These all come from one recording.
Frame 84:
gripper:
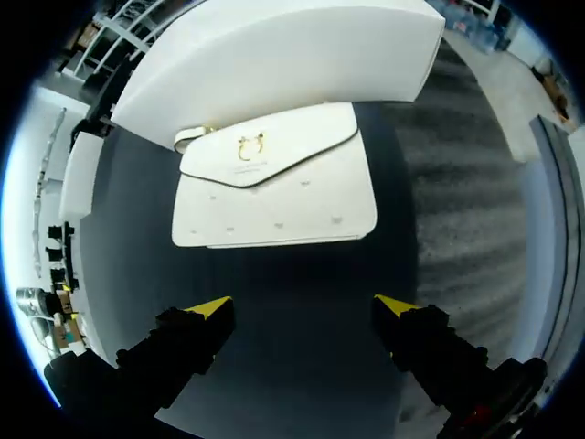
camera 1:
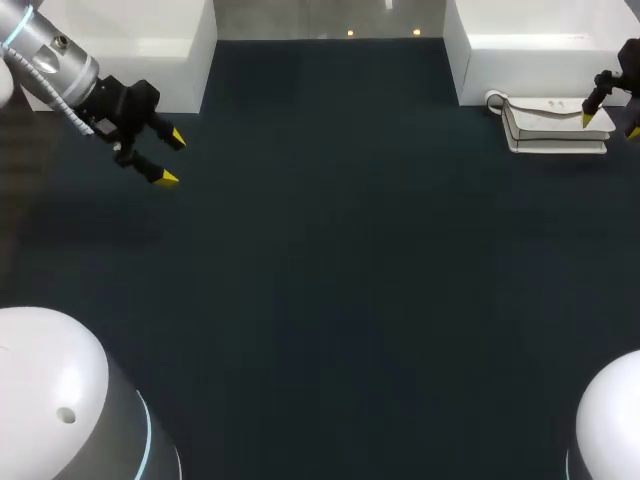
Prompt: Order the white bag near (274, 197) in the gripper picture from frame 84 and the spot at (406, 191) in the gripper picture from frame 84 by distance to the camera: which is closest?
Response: the white bag near (274, 197) in the gripper picture from frame 84

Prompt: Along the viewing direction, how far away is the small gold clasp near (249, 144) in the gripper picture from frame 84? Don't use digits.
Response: one hundred sixty-three millimetres

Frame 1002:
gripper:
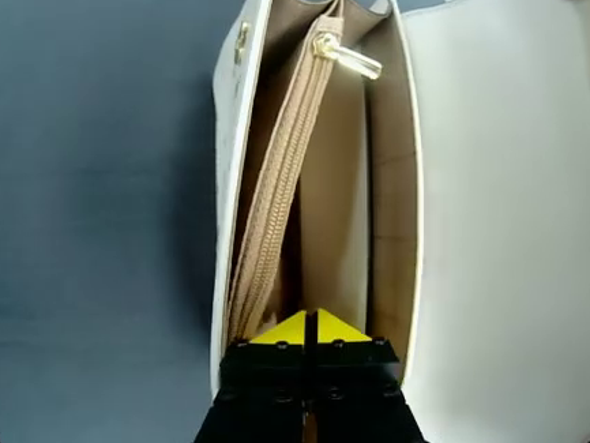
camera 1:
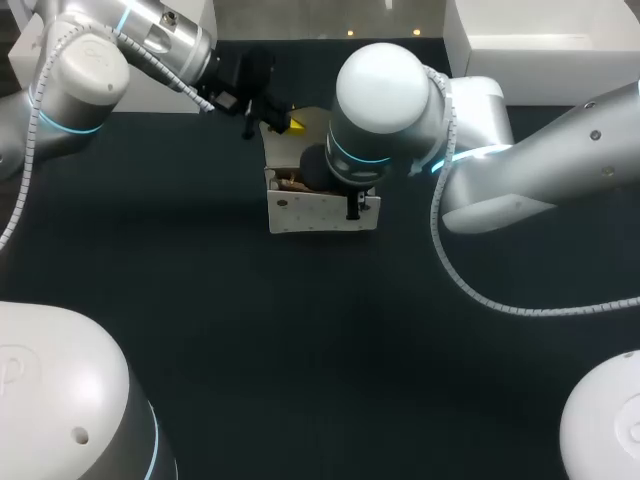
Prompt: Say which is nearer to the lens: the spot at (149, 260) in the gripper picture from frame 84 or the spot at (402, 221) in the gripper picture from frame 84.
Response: the spot at (402, 221) in the gripper picture from frame 84

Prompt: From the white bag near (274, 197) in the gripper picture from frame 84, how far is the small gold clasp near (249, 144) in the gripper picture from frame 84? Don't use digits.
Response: fifty-eight millimetres

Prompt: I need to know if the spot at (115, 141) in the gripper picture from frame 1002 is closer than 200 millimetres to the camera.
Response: yes

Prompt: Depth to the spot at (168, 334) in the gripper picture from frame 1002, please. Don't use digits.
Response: one hundred sixty-two millimetres

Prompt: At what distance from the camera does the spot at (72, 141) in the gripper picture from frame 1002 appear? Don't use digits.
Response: one hundred thirty millimetres

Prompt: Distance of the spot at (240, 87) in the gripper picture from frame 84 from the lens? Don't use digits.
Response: one hundred sixty-eight millimetres

